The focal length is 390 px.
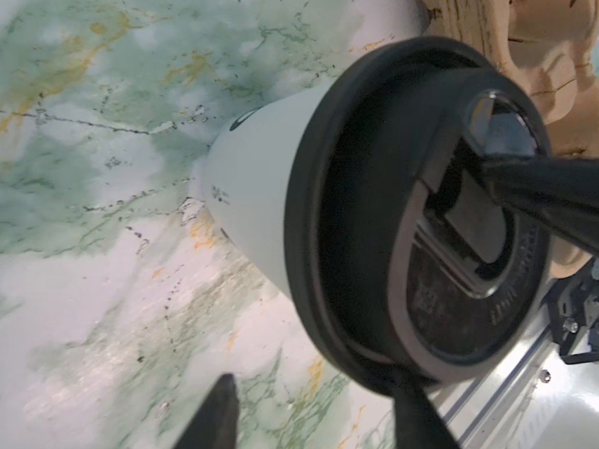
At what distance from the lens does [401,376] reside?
0.095 metres

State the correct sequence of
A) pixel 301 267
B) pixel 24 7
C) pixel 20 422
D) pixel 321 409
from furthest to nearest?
pixel 321 409
pixel 20 422
pixel 24 7
pixel 301 267

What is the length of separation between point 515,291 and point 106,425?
6.60 inches

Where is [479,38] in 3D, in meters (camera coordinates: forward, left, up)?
(0.184, -0.089, 0.086)

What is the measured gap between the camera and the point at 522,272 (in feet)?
0.363

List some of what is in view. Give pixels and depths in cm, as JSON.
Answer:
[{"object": "lid", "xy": [341, 208], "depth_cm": 9.1}]

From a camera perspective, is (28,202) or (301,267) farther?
(28,202)

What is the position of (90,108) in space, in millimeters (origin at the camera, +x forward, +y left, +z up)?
(151, 81, 43)

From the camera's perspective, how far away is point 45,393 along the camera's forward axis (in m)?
0.163

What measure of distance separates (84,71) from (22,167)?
0.131ft

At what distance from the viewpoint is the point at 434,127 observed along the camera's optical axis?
8.4 cm

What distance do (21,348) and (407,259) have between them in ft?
0.491

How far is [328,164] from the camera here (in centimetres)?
9.3

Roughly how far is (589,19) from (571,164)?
0.705ft

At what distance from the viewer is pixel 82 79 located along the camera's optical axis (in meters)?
0.148

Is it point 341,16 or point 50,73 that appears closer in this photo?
point 50,73

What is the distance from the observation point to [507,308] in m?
0.108

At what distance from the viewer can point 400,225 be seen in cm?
8.1
